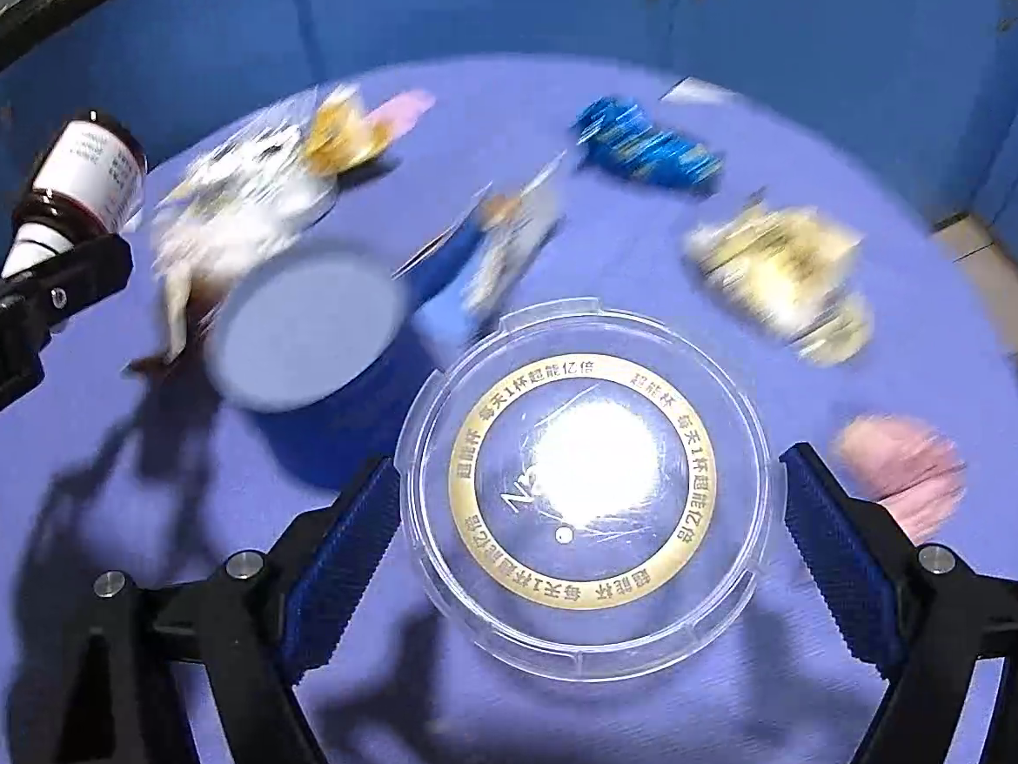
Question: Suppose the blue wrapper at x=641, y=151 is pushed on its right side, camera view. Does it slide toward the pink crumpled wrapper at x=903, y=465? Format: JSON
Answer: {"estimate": "no"}

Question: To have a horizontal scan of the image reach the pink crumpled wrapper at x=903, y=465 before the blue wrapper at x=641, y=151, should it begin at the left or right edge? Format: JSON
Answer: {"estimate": "right"}

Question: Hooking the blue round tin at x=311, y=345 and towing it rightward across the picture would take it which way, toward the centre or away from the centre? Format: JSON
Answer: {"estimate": "toward the centre"}

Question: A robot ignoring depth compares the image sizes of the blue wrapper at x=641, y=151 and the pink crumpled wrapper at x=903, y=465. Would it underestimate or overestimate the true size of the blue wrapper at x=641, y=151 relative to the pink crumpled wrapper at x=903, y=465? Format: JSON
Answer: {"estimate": "underestimate"}

